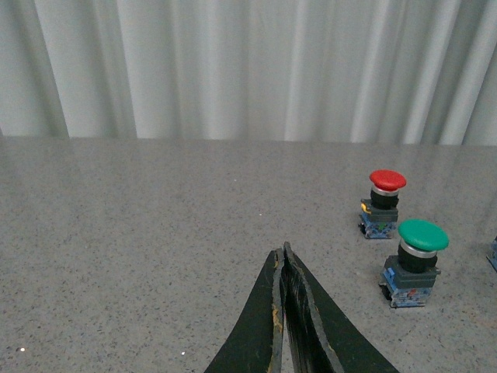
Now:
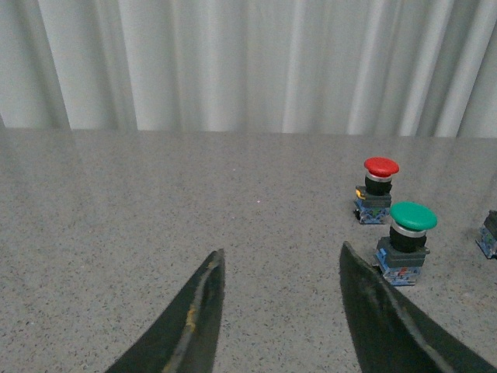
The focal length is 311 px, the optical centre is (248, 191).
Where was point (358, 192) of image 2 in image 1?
[363, 206]
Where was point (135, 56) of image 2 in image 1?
[134, 63]
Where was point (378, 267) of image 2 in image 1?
[386, 287]
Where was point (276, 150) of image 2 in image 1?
[278, 159]
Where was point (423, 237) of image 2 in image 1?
[434, 257]
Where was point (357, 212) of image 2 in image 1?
[362, 226]
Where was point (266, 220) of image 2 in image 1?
[268, 234]
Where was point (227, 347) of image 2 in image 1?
out of view
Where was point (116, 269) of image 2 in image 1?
[113, 288]
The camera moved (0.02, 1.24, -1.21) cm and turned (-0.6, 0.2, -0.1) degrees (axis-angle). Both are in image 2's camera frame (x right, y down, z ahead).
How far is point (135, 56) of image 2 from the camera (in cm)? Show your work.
In image 1: (134, 63)
Lens distortion: small
With the camera's turn undone = (134, 63) rotated by (0.6, -0.2, 0.1) degrees = (132, 59)
Shift in x = 132 - 135 = -3 px, too small to triangulate
Estimated depth: about 60.3 cm
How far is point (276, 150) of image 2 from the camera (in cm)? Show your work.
In image 1: (278, 159)
Lens distortion: small
With the camera's turn undone = (278, 159) rotated by (0.6, -0.2, 0.1) degrees = (277, 156)
Shift in y = 156 - 150 = 6 px, too small to triangulate
Estimated depth: about 59.3 cm
